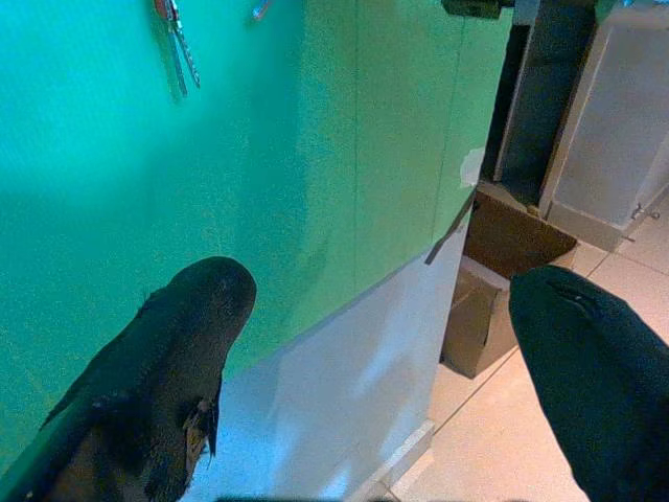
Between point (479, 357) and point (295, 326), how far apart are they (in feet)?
2.133

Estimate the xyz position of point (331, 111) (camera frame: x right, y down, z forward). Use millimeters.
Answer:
(-4, -87, 268)

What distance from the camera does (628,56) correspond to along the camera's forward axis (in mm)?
878

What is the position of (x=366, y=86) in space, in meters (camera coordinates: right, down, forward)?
(0.018, -0.107, 0.277)

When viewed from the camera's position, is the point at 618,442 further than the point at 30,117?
No

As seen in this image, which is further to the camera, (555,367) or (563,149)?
(563,149)

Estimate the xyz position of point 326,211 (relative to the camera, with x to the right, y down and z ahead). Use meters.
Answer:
(-0.008, -0.028, 0.312)

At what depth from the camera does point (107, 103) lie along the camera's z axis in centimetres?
18.2

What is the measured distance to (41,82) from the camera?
0.163 metres

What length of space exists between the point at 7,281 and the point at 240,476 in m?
0.326

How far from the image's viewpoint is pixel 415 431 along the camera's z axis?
81.4 cm

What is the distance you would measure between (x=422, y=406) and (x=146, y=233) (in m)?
0.677

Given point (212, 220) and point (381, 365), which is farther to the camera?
point (381, 365)

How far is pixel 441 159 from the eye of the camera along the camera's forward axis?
389 mm

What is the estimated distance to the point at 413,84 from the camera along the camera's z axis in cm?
30.8

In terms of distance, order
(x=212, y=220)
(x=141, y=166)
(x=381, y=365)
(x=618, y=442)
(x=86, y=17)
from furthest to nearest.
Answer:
(x=381, y=365), (x=212, y=220), (x=141, y=166), (x=86, y=17), (x=618, y=442)

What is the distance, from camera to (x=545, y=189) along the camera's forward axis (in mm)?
1096

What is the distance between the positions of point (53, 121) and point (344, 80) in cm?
15.9

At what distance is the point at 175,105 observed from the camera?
201mm

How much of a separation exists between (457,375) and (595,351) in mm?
894

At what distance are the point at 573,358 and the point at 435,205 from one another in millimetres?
360

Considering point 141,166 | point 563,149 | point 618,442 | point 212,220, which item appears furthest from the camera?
point 563,149

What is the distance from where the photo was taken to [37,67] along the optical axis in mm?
161
